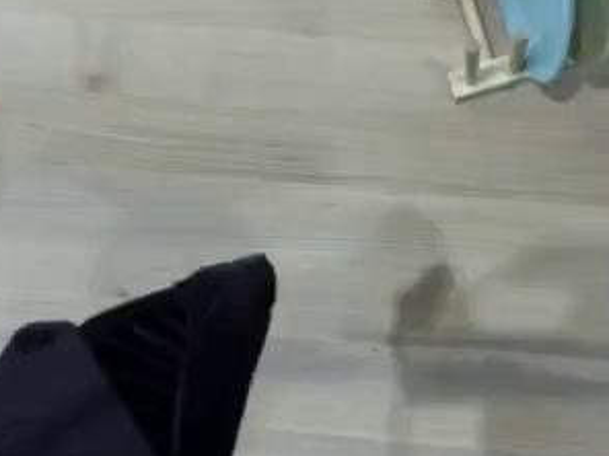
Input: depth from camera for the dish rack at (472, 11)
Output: 434 millimeters
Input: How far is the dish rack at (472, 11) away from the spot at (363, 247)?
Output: 155 millimeters
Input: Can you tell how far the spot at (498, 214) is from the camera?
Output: 429 millimeters
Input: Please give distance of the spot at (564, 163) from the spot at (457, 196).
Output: 66 millimeters
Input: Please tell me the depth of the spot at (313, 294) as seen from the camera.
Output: 449 millimeters
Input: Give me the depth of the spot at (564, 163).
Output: 423 millimeters
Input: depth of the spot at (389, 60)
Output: 449 millimeters
